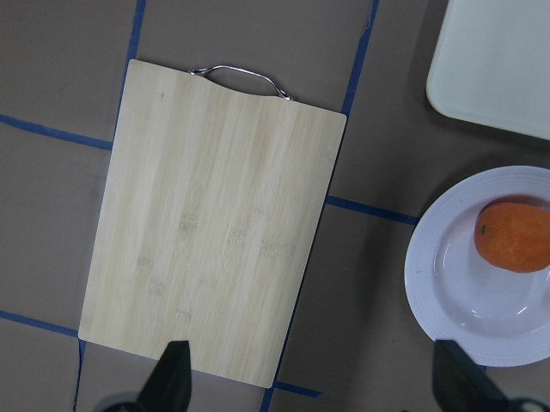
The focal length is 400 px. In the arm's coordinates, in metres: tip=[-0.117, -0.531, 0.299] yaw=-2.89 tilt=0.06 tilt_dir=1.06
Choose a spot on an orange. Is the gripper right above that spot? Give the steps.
Orange: pixel (512, 231)
Where the gripper would land: (299, 219)
Offset right in the image ~ 0.204 m
Offset up in the image ~ -0.002 m
Image right, in the arm's axes = (cos(yaw), sin(yaw)) = (cos(-2.89), sin(-2.89)) = (-0.969, -0.249)
Image up, in the arm's axes = (-sin(yaw), cos(yaw)) = (0.249, -0.969)
Move = offset right * image right + offset up * image up = 0.204 * (-0.969, -0.249) + (-0.002) * (0.249, -0.969) = (-0.198, -0.049) m
Target = tip + move = (-0.117, -0.531) + (-0.198, -0.049) = (-0.315, -0.580) m
Distance to move = sqrt((-0.198)**2 + (-0.049)**2) = 0.204 m
Lined up (within 0.02 m)? 0.204 >= 0.02, so no
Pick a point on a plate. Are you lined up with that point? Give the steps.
Plate: pixel (490, 308)
Where the gripper would land: (299, 219)
Offset right in the image ~ 0.217 m
Offset up in the image ~ -0.104 m
Image right, in the arm's axes = (cos(yaw), sin(yaw)) = (cos(-2.89), sin(-2.89)) = (-0.969, -0.249)
Image up, in the arm's axes = (-sin(yaw), cos(yaw)) = (0.249, -0.969)
Move = offset right * image right + offset up * image up = 0.217 * (-0.969, -0.249) + (-0.104) * (0.249, -0.969) = (-0.236, 0.047) m
Target = tip + move = (-0.117, -0.531) + (-0.236, 0.047) = (-0.353, -0.484) m
Distance to move = sqrt((-0.236)**2 + 0.047**2) = 0.241 m
Lined up (within 0.02 m)? 0.241 >= 0.02, so no
